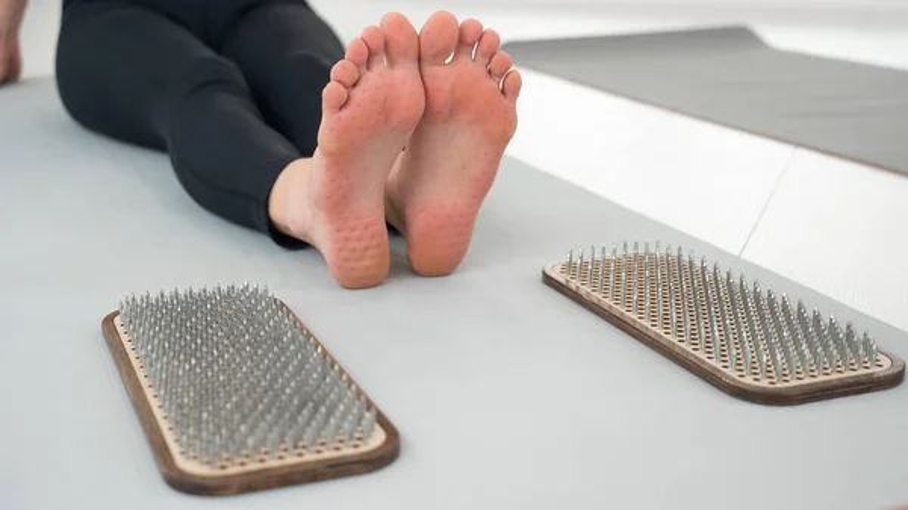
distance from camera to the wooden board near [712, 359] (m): 1.2
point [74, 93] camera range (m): 1.8
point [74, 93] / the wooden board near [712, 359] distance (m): 0.9
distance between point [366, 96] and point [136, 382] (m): 0.3
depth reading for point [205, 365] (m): 1.2
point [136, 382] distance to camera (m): 1.2
